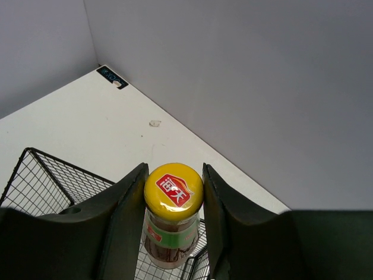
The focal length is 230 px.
Operator: how far away is the held red-sauce bottle at (169, 238) from the camera in this shot
(a) 28.1 centimetres (b) 13.1 centimetres
Robot: (b)
Operator: How far is the spot at (180, 176) from me, looking through this camera?
(a) 12.4 centimetres (b) 8.7 centimetres
Robot: (a)
Operator: 100 centimetres — is the spot at (19, 208) closer than that to the camera?
(a) Yes (b) No
Robot: (a)
